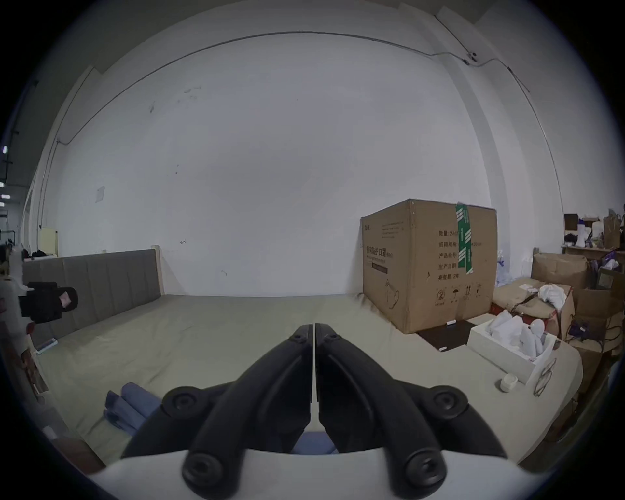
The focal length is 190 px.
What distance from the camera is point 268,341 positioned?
0.599 metres

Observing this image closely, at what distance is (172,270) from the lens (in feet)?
3.737

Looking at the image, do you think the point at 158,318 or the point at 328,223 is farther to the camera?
the point at 328,223

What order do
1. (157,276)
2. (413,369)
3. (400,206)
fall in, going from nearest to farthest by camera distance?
(413,369) < (400,206) < (157,276)

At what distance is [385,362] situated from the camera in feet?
1.440

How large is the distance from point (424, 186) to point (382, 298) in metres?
0.941

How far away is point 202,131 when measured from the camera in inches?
43.08

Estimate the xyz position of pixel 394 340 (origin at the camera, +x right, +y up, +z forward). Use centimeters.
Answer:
(28.6, -31.7, 55.6)

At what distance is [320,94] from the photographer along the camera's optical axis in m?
1.121

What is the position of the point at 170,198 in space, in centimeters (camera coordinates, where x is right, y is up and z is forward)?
(-108.8, 39.5, 111.0)

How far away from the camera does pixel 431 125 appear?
114.9 centimetres

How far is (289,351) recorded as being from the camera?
79mm

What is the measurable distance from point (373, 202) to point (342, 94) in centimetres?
94.4

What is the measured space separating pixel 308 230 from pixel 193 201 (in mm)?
865

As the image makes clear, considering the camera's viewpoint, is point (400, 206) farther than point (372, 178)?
No

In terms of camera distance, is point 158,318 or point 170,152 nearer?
point 158,318

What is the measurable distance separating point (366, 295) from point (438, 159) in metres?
1.246

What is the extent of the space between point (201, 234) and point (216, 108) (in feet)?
3.476

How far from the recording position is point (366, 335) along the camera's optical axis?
0.618 metres

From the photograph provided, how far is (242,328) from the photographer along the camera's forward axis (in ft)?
2.257

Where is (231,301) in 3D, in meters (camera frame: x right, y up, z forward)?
(-0.496, -0.317, 1.045)

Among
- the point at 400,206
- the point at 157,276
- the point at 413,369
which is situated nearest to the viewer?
the point at 413,369

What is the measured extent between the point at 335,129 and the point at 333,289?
1129mm
